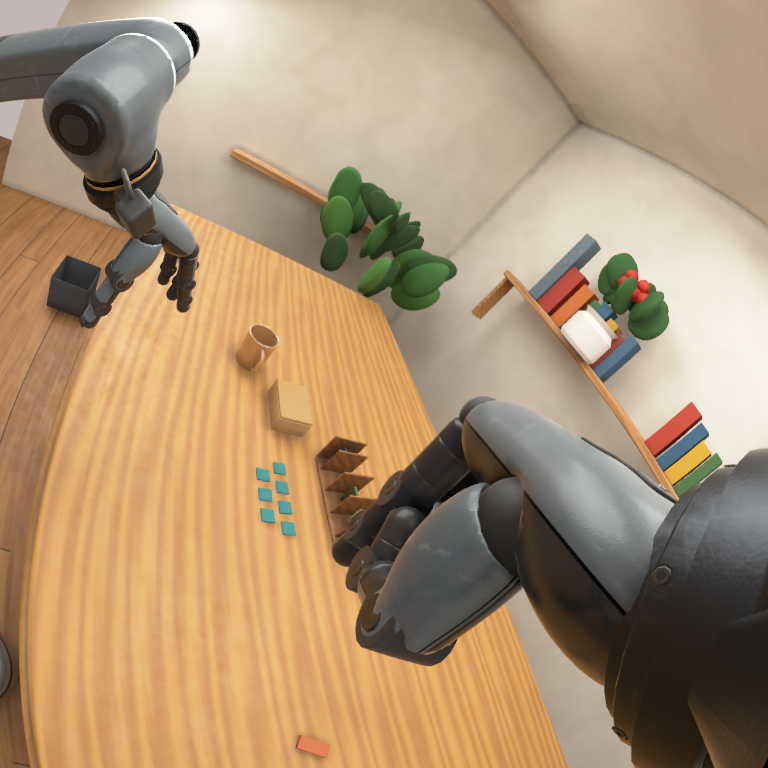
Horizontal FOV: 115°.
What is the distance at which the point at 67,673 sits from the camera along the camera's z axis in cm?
28.8

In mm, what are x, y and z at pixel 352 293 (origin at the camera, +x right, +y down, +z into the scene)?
(-155, -446, 1846)

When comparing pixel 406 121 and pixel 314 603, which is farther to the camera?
pixel 406 121

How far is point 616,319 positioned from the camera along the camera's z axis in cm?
185.4

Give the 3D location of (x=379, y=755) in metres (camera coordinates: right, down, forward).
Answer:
(-0.008, 0.692, 0.474)

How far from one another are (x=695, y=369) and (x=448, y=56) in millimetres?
2364

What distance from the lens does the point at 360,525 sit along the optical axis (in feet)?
0.498

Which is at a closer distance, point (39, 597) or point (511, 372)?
point (39, 597)

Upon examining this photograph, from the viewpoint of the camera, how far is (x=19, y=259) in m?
1.324

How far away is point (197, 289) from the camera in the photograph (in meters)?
1.062

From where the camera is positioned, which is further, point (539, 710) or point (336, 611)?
point (539, 710)

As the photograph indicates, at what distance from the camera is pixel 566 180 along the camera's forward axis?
2.319 metres

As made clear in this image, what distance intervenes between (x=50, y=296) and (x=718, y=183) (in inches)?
140.50

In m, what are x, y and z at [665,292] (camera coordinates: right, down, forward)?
(1.527, -0.496, 1.646)

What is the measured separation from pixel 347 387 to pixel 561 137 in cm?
276.1

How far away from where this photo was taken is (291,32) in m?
1.514

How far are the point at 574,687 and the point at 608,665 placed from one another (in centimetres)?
222.6

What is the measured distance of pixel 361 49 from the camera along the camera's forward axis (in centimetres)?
169.7

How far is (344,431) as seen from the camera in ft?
3.598

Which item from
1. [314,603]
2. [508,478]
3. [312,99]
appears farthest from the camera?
[312,99]

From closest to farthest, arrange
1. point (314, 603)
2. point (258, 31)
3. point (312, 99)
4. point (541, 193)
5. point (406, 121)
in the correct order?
1. point (314, 603)
2. point (258, 31)
3. point (312, 99)
4. point (406, 121)
5. point (541, 193)

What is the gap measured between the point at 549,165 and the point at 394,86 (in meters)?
1.356

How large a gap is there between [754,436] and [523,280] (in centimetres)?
175.2
